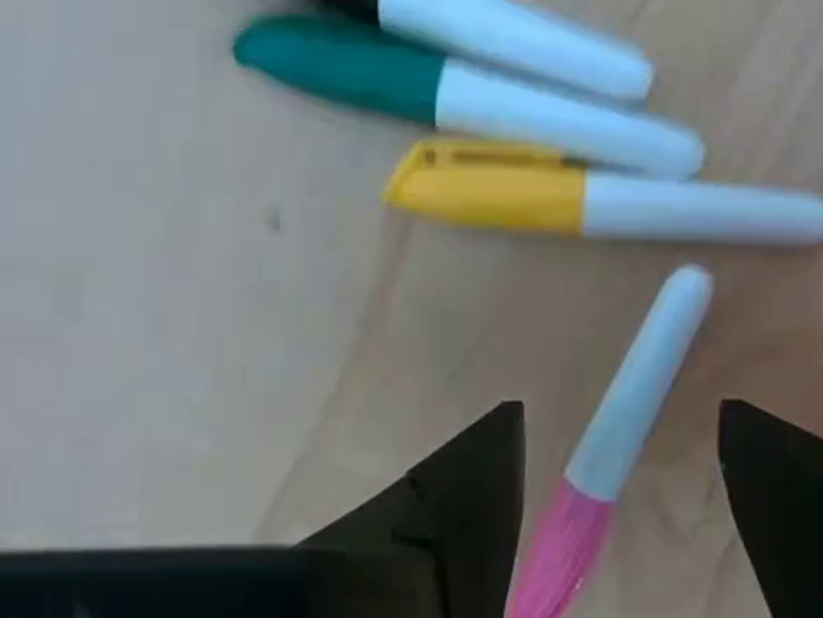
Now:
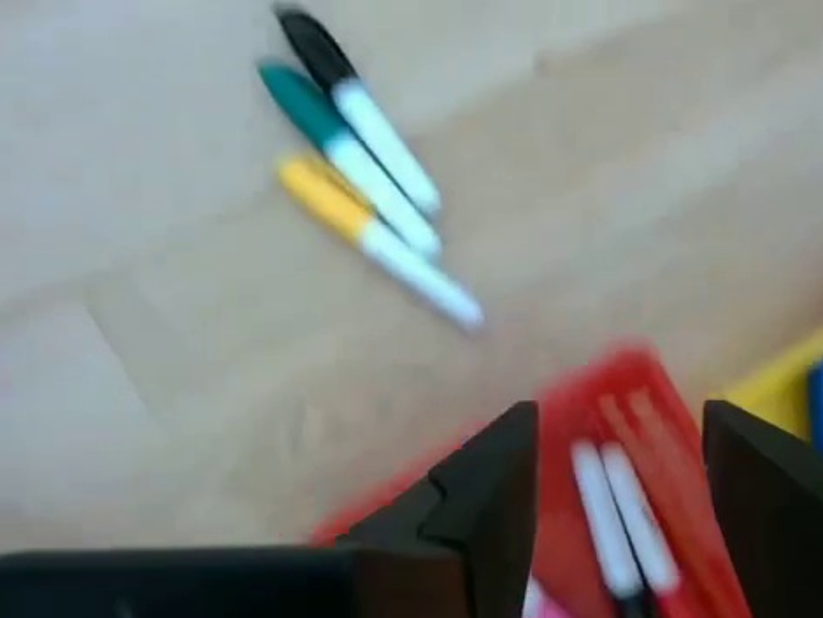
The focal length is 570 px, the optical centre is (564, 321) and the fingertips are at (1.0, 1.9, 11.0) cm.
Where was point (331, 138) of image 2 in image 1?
[430, 91]
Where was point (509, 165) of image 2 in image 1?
out of view
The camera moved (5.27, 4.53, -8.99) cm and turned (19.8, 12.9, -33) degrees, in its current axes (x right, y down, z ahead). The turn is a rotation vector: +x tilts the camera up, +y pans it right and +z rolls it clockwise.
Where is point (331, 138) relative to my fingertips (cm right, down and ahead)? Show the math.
Same point in image 1: (430, 91)
Lens distortion: small
Corrected for the turn = (430, 91) rotated by (-19.8, -12.9, 33) degrees = (403, 215)
Shift in y = 215 - 138 = 77 px
Pixels from centre = 215 - 321 = -106 px
Depth = (focal length × move down - pixels from centre × move ahead) / shift = (570 × 4.53 - (-106) × (-8.99)) / 77 = (2582.1 - 952.94) / 77 = 1629.16 / 77 = 21.2 cm
Right of the camera = (x - centre x) × depth / focal length = (331 - 564) × 21.2 / 570 = -8.7 cm
Down from the camera = (y - centre y) × depth / focal length = (138 - 321) × 21.2 / 570 = -6.8 cm
Offset = (right, down, depth) - fingertips = (-8.7, -6.8, 21.2) - (1.0, 1.9, 11.0) = (-9.7, -8.7, 10.2) cm
Is that point where the fingertips would close? no
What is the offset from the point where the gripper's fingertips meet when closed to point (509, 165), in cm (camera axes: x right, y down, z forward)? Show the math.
Same point in image 1: out of view, so can't triangulate
Estimated depth ≈ 23.2 cm
Right of the camera = (x - centre x) × depth / focal length = (509 - 564) × 23.2 / 570 = -2.2 cm
Down from the camera = (y - centre y) × depth / focal length = (165 - 321) × 23.2 / 570 = -6.3 cm
Offset = (right, down, depth) - fingertips = (-2.2, -6.3, 23.2) - (1.0, 1.9, 11.0) = (-3.2, -8.2, 12.2) cm
Is that point where the fingertips would close? no
